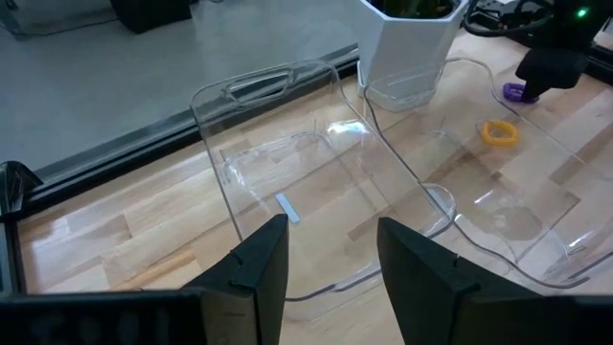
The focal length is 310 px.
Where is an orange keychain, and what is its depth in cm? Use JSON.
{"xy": [499, 125], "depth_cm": 45.3}
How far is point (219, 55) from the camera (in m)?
2.187
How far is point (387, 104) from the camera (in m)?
0.471
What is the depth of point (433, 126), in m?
0.456
